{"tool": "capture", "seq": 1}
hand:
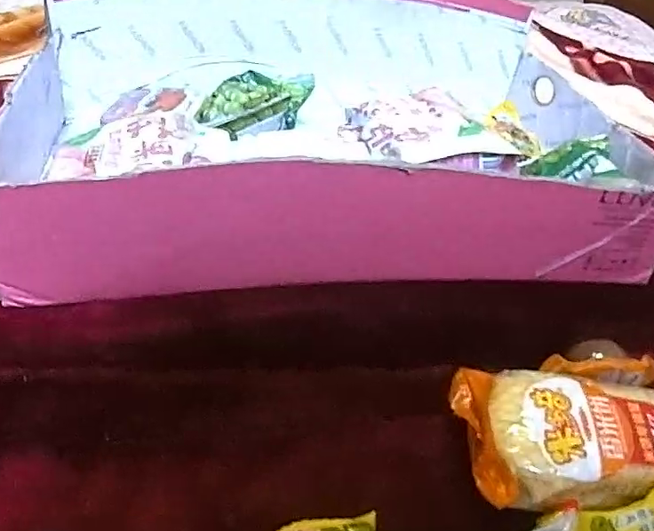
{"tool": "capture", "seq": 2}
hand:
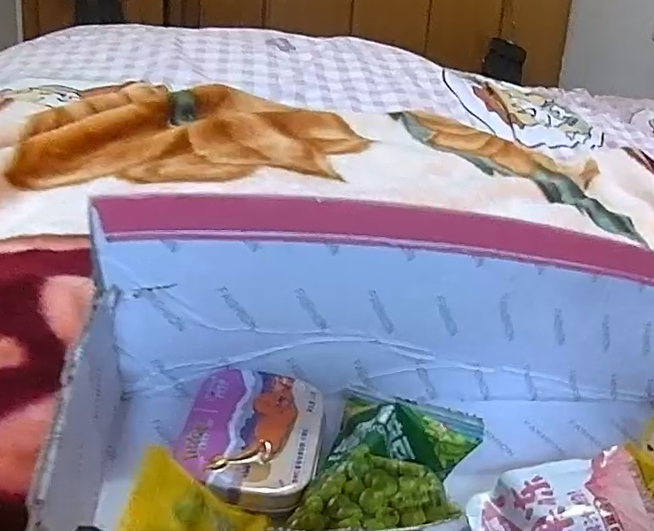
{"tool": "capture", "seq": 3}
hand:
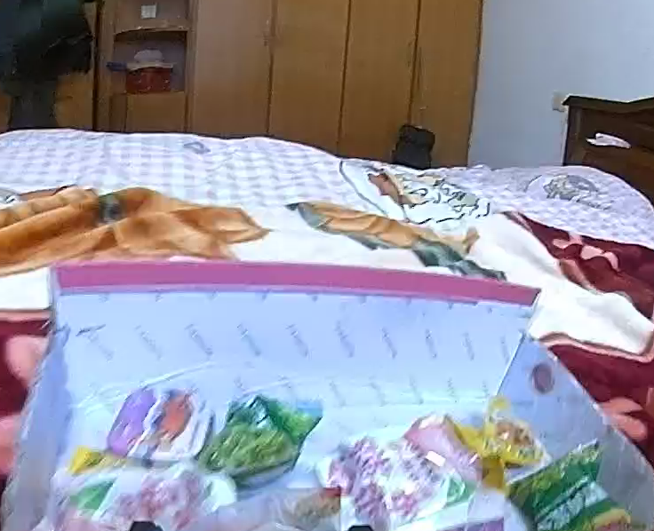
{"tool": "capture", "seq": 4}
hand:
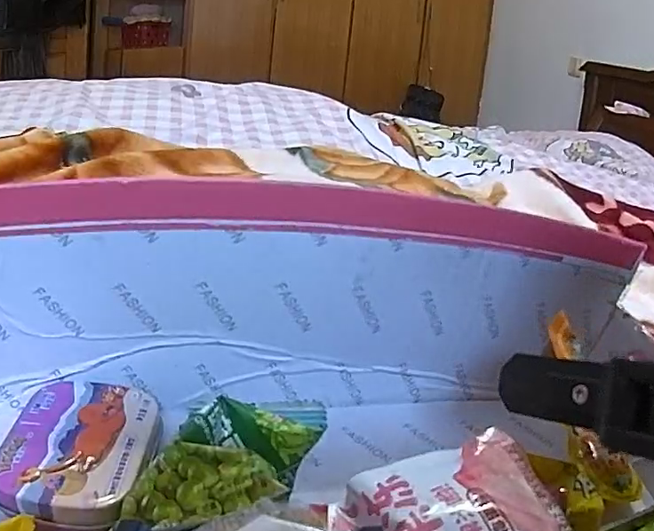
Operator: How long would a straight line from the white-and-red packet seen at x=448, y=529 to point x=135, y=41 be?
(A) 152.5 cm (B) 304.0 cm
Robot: (B)
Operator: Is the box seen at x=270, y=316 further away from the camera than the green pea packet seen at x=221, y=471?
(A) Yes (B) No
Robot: (A)
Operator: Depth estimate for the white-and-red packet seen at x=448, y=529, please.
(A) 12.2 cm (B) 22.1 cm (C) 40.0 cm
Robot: (A)
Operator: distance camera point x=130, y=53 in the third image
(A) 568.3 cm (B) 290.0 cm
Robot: (B)
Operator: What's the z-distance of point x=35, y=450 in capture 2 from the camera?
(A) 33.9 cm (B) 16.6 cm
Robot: (B)
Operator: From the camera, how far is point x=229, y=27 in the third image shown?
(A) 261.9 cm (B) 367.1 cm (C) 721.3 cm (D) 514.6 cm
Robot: (A)
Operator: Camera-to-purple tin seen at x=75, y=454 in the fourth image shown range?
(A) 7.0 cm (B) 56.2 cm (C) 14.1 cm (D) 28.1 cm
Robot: (C)
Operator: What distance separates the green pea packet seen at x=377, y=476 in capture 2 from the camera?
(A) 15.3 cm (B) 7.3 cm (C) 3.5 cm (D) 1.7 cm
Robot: (A)
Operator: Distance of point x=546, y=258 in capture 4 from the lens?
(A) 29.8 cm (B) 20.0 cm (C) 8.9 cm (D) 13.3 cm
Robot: (B)
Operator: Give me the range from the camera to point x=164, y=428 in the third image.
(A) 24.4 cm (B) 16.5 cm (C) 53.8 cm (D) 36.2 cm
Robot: (A)
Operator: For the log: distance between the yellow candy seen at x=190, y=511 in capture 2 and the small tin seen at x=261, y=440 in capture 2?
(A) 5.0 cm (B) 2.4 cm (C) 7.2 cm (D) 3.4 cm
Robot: (A)
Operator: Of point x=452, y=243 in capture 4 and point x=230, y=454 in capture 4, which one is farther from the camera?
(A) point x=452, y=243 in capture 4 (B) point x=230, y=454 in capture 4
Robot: (A)
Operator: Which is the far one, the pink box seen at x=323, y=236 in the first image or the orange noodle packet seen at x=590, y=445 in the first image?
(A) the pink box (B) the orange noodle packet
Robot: (A)
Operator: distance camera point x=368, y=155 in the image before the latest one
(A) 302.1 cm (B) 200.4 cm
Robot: (A)
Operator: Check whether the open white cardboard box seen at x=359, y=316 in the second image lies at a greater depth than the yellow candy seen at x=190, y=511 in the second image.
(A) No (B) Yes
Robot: (B)
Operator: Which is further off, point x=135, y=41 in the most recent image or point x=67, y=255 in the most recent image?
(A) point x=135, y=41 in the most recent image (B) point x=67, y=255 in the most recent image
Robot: (A)
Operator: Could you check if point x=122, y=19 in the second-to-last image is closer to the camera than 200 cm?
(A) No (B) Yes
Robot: (A)
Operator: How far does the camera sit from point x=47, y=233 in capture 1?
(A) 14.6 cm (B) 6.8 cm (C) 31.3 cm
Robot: (A)
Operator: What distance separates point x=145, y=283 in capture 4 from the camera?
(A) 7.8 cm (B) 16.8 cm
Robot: (B)
